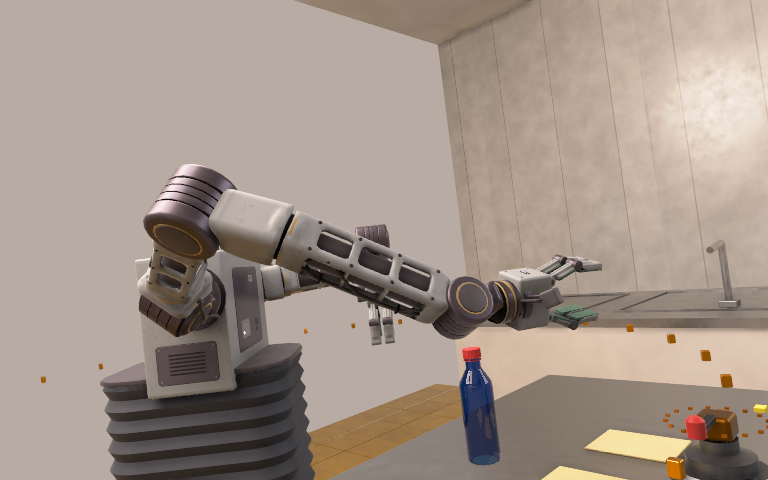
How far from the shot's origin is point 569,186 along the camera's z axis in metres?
3.71

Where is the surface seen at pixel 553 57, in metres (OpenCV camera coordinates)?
(1.181, -1.272, 3.738)

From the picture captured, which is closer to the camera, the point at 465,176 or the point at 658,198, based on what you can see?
the point at 658,198

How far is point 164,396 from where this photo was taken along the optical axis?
1115 millimetres

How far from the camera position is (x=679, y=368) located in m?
2.21

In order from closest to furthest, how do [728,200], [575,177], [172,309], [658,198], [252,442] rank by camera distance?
[172,309], [252,442], [728,200], [658,198], [575,177]

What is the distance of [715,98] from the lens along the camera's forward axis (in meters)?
3.06

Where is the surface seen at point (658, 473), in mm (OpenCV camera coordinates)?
(469, 399, 916)

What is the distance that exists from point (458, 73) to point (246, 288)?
3.49 metres

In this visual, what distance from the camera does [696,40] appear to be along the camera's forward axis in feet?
10.21

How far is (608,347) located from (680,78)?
179.5 centimetres

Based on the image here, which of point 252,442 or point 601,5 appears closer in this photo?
point 252,442

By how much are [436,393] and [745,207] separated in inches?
116.84

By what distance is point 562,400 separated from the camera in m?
1.40

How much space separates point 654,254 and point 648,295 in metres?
0.40

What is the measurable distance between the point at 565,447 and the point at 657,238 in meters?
2.64

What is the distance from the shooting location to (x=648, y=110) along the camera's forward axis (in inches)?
130.61

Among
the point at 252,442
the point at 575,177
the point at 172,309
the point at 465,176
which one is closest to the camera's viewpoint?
the point at 172,309

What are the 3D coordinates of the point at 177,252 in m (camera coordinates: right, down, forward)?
(-0.290, 0.018, 0.752)

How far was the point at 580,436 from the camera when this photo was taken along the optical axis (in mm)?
1129

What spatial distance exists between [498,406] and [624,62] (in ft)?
9.23

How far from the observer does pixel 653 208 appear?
131.09 inches

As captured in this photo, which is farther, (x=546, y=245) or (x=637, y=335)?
(x=546, y=245)
